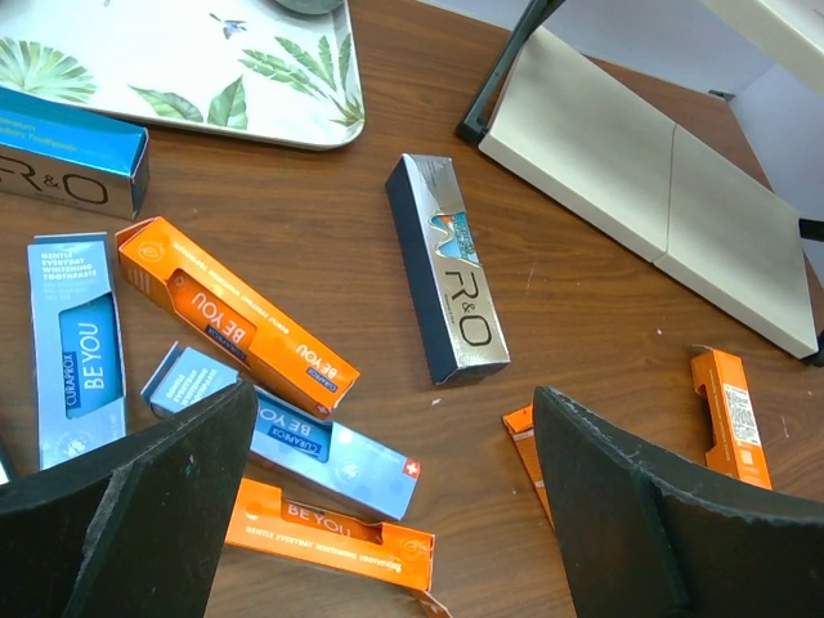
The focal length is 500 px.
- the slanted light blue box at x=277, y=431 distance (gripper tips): 17.2 cm
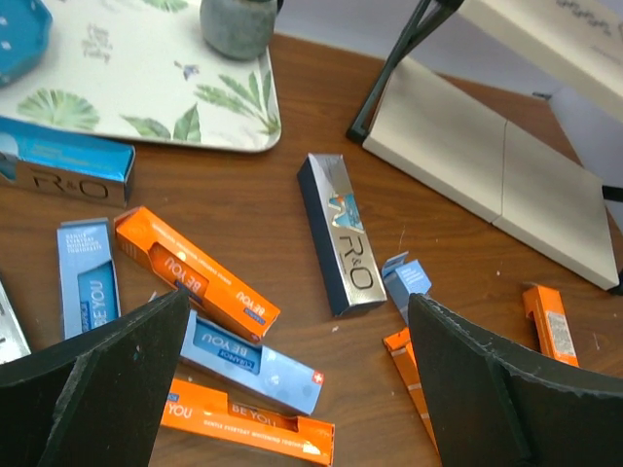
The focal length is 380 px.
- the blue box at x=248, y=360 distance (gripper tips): 20.2 cm
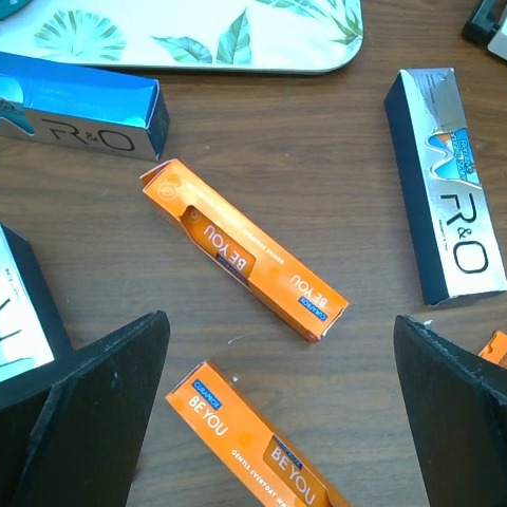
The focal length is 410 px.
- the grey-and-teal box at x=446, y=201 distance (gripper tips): 20.3 cm
